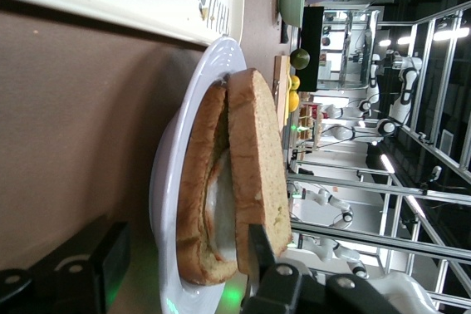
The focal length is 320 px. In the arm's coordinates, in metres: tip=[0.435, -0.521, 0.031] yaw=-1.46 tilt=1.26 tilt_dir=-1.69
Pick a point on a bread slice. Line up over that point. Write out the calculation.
Bread slice: pixel (259, 179)
Where the gripper would land: (175, 246)
Offset right in the image ~ 0.058 m
Offset up in the image ~ 0.015 m
Image right, in the arm's axes = (cos(yaw), sin(yaw)) = (cos(-1.46), sin(-1.46)) = (0.111, -0.994)
Image up, in the arm's axes = (-sin(yaw), cos(yaw)) = (0.994, 0.111)
Move = offset right * image right + offset up * image up = 0.058 * (0.111, -0.994) + 0.015 * (0.994, 0.111) = (0.021, -0.056) m
Target = tip + move = (0.435, -0.521) + (0.021, -0.056) = (0.456, -0.577) m
Distance to move = sqrt(0.021**2 + (-0.056)**2) = 0.060 m
Already lined up (within 0.02 m)? 0.060 >= 0.02, so no
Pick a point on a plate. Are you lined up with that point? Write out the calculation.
Plate: pixel (185, 301)
Where the gripper would land: (175, 246)
Offset right in the image ~ 0.025 m
Offset up in the image ~ -0.064 m
Image right, in the arm's axes = (cos(yaw), sin(yaw)) = (cos(-1.46), sin(-1.46)) = (0.111, -0.994)
Image up, in the arm's axes = (-sin(yaw), cos(yaw)) = (0.994, 0.111)
Move = offset right * image right + offset up * image up = 0.025 * (0.111, -0.994) + (-0.064) * (0.994, 0.111) = (-0.061, -0.032) m
Target = tip + move = (0.435, -0.521) + (-0.061, -0.032) = (0.374, -0.553) m
Distance to move = sqrt((-0.061)**2 + (-0.032)**2) = 0.069 m
Lined up (within 0.02 m)? 0.069 >= 0.02, so no
